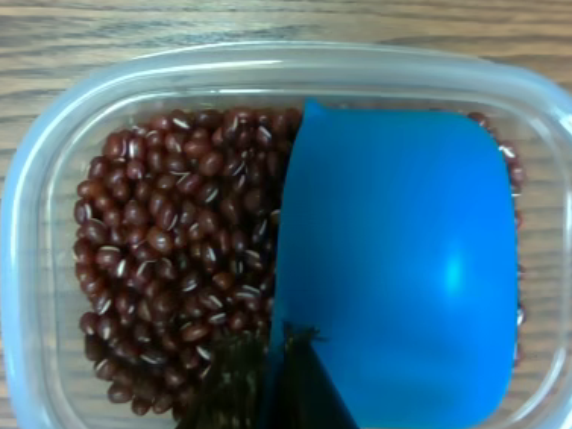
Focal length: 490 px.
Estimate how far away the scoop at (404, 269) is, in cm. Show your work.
Physical span ~ 4.9 cm
Edges: (276, 260), (515, 277)
Apparent span = sqrt((515 - 276)**2 + (277 - 260)**2) = 240 px
Depth = focal length * physical span / apparent span = 490 * 4.9 / 240 = 10.0 cm
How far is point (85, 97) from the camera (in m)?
0.113
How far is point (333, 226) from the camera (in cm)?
10.1
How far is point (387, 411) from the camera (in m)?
0.104
